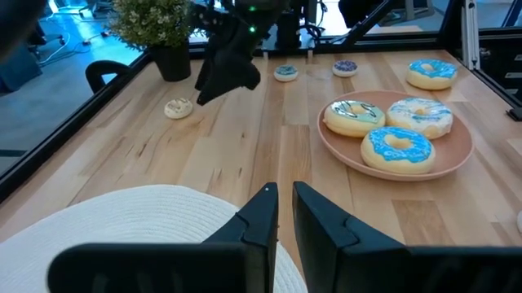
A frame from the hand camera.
Q1. What's the small cream donut @ (352, 116)'s width? (Unit: cm)
A1. 8.0 centimetres.

Q2. Estimate the camera's range to the blue donut @ (416, 154). (Unit: cm)
A2. 29.4 centimetres.

Q3. Work out how far the small cream donut @ (352, 116) is from the camera's viewpoint. (Unit: cm)
A3. 35.4 centimetres.

